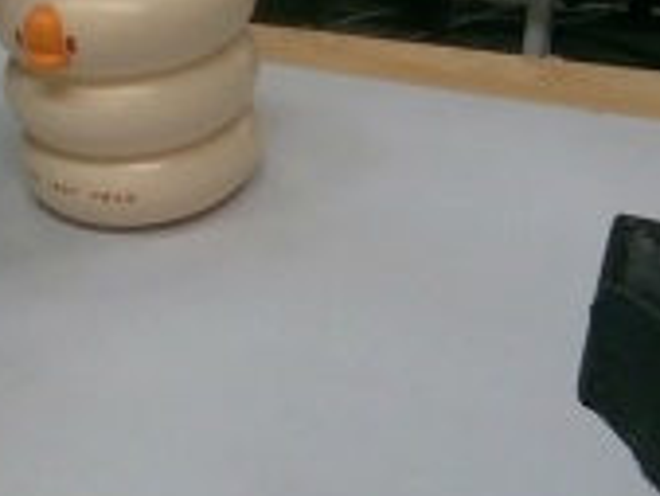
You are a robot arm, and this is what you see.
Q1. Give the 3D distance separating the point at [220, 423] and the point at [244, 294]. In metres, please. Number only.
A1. 0.060

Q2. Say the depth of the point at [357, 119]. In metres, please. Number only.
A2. 0.407

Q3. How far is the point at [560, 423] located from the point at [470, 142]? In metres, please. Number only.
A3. 0.162

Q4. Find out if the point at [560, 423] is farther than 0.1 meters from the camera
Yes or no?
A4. yes

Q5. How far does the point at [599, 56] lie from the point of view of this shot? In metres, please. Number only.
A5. 1.930

